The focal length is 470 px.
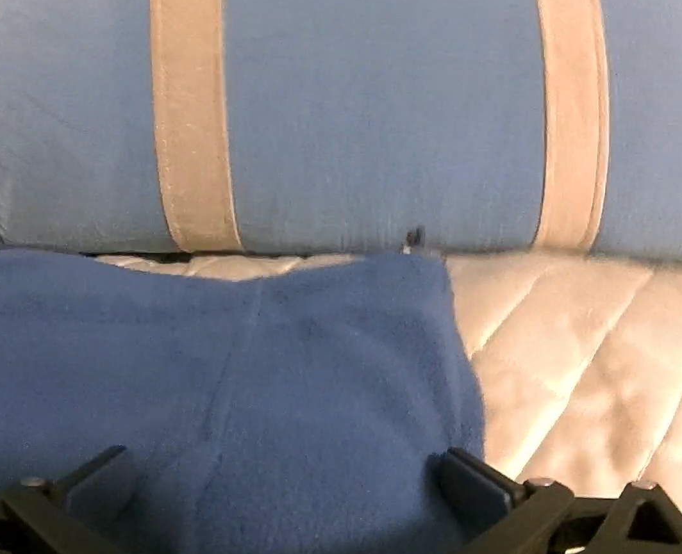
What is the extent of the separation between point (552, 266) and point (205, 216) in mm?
202

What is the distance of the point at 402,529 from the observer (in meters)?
0.10

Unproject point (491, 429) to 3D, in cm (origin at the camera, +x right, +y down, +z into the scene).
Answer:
(5.8, 5.6, 16.9)

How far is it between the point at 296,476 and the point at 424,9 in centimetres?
23.7

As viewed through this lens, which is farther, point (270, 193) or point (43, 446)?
point (270, 193)

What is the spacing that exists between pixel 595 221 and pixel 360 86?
0.527ft

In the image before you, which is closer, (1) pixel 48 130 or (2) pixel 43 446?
(2) pixel 43 446

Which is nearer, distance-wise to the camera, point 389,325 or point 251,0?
point 389,325

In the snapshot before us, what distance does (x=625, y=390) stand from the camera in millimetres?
169

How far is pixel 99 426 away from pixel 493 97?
24.4 cm

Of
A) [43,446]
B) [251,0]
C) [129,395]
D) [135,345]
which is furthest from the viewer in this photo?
[251,0]

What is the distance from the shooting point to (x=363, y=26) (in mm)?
234

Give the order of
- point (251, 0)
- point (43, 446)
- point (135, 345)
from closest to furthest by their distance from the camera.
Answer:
1. point (43, 446)
2. point (135, 345)
3. point (251, 0)

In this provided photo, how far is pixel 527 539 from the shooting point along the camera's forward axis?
6.5 centimetres

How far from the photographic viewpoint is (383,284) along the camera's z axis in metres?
0.19

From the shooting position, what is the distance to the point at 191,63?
24.2cm

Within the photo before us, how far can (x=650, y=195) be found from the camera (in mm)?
253

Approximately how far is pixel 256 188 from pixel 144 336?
0.418 ft

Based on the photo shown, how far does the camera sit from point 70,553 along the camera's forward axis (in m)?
0.06

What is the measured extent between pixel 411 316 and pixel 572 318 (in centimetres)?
8.6

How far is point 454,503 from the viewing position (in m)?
0.11

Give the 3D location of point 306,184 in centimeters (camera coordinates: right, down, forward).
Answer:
(-1.8, -5.2, 26.4)

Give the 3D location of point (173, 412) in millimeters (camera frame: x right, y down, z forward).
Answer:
(-49, 39, 129)
